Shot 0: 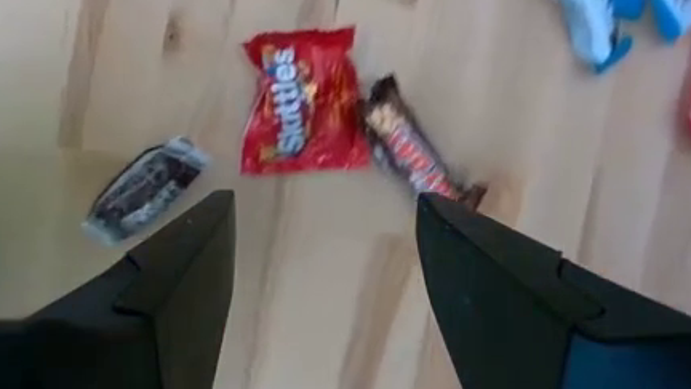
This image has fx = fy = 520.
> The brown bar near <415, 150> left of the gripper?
No.
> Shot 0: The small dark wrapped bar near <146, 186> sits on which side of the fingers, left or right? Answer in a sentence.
The small dark wrapped bar near <146, 186> lies to the gripper's left.
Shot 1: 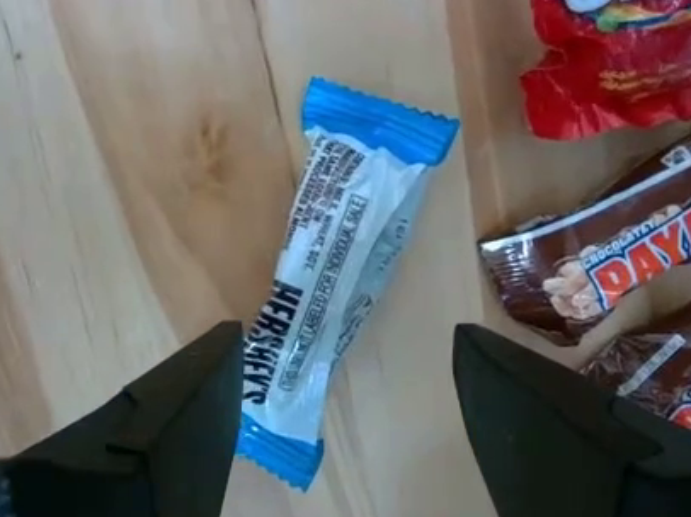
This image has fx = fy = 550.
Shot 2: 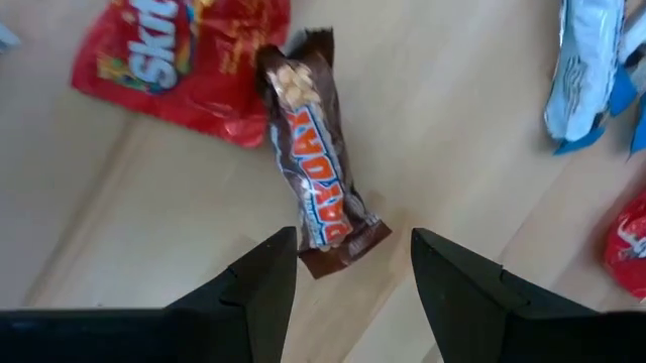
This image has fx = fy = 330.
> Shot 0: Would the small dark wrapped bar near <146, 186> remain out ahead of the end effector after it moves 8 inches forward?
No.
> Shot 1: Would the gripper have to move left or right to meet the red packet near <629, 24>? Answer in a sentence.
To bring the tool in line with the red packet near <629, 24>, nudge it right.
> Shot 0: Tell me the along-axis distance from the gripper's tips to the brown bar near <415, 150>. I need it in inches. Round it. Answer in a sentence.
The axial distance from the jaws to the brown bar near <415, 150> is 6 inches.
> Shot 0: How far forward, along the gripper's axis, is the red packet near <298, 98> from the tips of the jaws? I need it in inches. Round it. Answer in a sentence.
The red packet near <298, 98> lies ahead of the gripper tips, along the gripper axis, by 6 inches.
